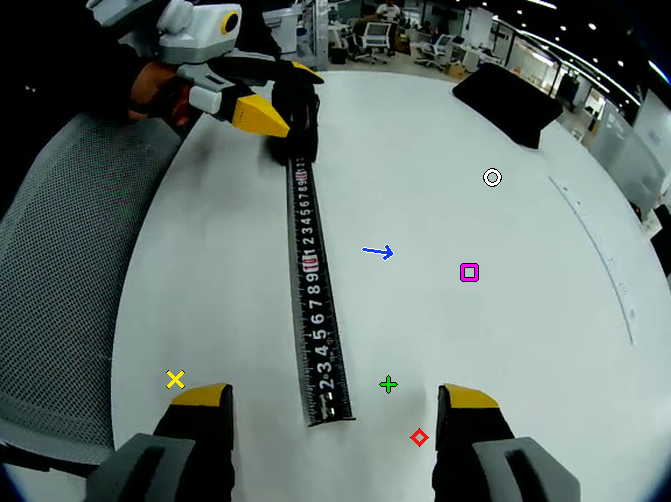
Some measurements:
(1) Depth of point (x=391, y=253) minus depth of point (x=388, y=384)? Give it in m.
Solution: Point (x=391, y=253) sits 0.051 m further back.
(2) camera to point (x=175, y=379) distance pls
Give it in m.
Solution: Roughly 0.126 m from the viewpoint.
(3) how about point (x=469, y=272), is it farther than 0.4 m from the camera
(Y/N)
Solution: N
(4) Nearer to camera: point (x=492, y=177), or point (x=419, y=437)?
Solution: Should be point (x=419, y=437).
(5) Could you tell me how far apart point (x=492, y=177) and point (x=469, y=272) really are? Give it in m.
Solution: Around 0.154 m.
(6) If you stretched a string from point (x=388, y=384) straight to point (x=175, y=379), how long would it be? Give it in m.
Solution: Just about 0.143 m.
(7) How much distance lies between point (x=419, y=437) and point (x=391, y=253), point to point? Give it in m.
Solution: That's roughly 0.132 m.
